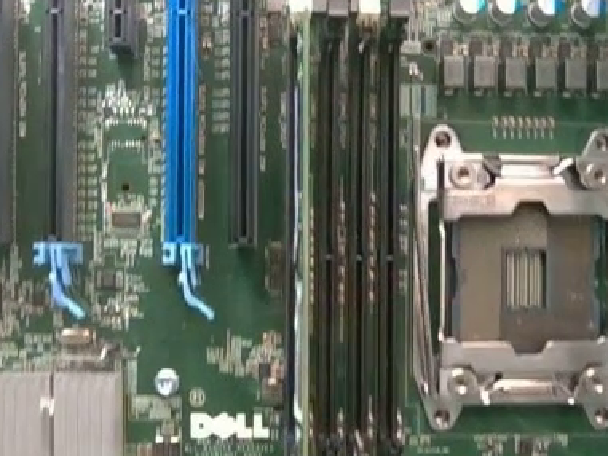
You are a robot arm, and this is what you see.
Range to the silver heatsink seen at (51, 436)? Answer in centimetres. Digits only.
19.8

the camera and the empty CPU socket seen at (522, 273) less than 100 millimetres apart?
No.

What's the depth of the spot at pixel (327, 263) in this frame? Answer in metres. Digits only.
0.211

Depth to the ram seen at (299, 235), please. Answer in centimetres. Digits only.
20.1

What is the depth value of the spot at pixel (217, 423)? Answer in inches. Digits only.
8.2

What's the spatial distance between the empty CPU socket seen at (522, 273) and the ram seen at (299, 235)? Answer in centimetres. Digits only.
7.9

